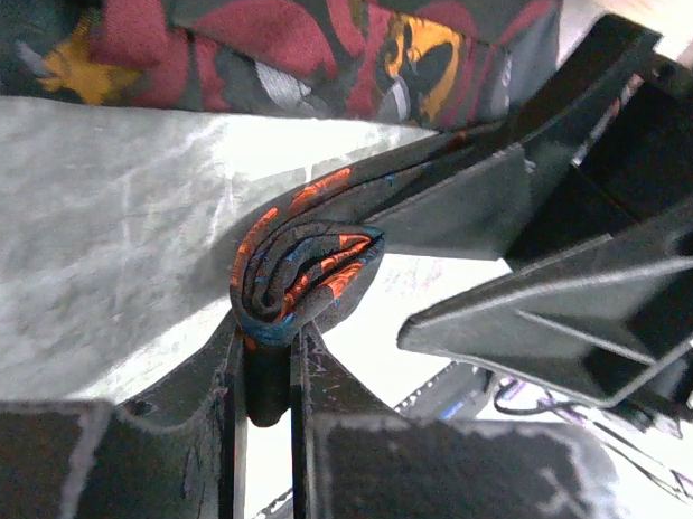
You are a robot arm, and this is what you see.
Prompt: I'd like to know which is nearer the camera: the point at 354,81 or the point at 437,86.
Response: The nearer to the camera, of the point at 354,81 and the point at 437,86, is the point at 354,81.

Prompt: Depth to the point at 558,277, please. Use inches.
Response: From the viewpoint of this photo, the point at 558,277 is 5.7 inches away.

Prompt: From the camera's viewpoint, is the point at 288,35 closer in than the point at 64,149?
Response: No

